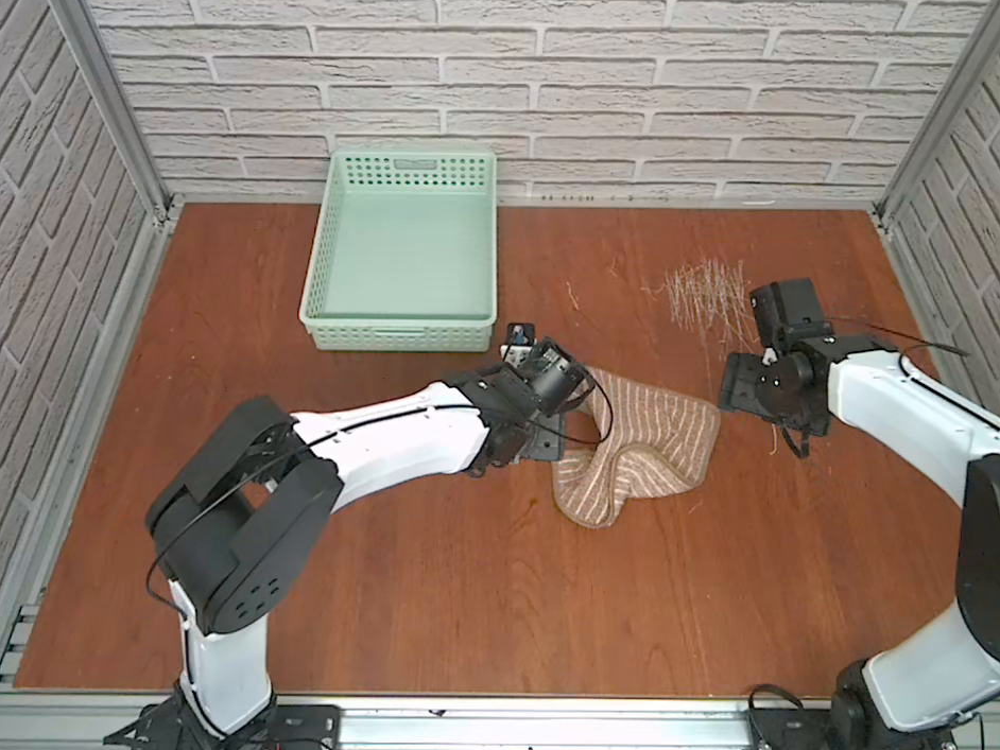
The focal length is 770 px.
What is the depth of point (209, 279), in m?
1.143
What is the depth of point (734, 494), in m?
0.936
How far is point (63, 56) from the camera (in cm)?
100.3
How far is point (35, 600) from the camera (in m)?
0.863
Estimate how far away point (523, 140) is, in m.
1.186
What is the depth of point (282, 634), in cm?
83.0
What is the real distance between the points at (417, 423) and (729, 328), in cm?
63.3
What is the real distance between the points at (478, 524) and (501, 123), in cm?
58.2
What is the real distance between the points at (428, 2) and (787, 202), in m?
0.667
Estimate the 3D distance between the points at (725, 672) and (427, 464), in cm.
45.1
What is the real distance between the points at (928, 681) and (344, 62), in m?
0.945
